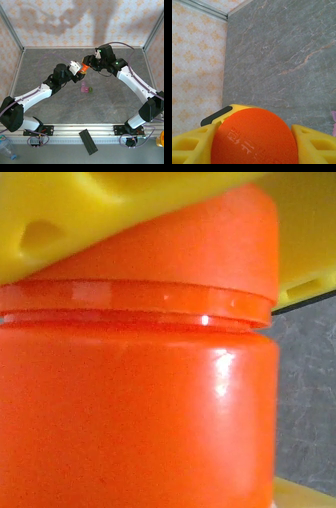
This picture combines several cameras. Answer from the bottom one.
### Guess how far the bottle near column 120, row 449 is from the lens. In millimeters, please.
The depth is 49 mm.

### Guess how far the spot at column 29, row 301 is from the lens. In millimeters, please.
Roughly 53 mm.

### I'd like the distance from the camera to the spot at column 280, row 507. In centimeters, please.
About 7.2 cm.

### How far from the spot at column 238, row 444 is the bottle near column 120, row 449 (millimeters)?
Somewhere around 17 mm.

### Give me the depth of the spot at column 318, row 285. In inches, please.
Roughly 3.6 in.

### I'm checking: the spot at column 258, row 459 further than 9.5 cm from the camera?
No.

